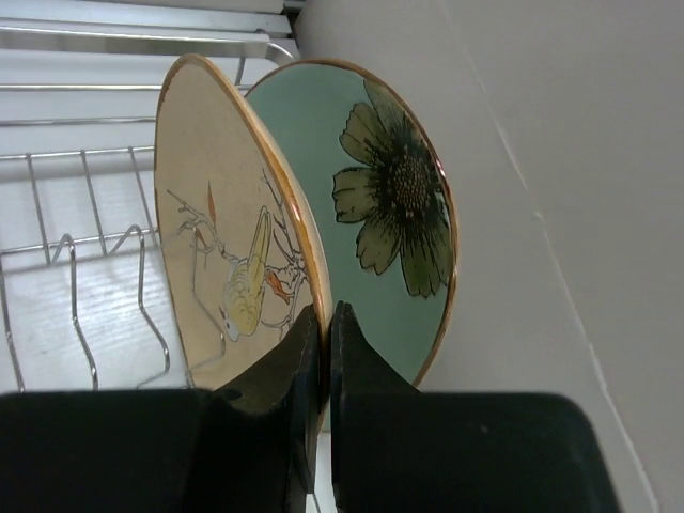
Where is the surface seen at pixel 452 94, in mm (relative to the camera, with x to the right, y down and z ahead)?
(80, -121, 308)

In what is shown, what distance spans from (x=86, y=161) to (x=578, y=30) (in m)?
0.330

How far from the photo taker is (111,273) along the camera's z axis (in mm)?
291

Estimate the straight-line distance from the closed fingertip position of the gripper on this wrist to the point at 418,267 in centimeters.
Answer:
5.9

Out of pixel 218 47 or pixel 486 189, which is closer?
pixel 486 189

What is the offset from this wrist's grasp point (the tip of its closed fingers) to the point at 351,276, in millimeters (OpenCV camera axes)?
(9, -10, 74)

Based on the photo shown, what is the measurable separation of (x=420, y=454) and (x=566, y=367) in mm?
291

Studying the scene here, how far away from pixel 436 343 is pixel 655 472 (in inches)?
7.02

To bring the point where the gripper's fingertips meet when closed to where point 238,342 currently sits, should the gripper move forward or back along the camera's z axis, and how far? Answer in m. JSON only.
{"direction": "forward", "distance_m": 0.072}

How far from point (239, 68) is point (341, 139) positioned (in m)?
0.232

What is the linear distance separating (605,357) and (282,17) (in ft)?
1.383

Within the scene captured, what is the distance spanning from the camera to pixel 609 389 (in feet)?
0.839

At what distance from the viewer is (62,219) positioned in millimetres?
287

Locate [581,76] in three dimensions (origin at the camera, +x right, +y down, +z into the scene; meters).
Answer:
(0.132, -0.101, 0.231)

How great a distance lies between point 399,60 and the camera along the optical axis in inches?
13.61

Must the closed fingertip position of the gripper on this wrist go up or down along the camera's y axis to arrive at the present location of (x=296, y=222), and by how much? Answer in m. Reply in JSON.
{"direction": "up", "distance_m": 0.030}

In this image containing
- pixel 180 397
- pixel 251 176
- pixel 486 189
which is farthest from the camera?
pixel 486 189

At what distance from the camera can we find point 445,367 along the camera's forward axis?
14.59 inches

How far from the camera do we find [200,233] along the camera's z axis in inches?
9.29

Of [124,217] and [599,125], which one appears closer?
[599,125]

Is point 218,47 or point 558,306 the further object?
point 218,47

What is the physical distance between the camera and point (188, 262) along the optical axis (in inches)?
10.10

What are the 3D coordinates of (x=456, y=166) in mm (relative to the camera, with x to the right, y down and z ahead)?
(85, -71, 319)

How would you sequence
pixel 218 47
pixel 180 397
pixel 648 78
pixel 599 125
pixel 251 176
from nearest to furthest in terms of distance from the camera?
pixel 180 397
pixel 251 176
pixel 648 78
pixel 599 125
pixel 218 47

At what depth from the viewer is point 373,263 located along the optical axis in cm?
21.4

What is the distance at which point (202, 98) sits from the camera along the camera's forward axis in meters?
0.180

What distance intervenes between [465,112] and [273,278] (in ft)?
0.670
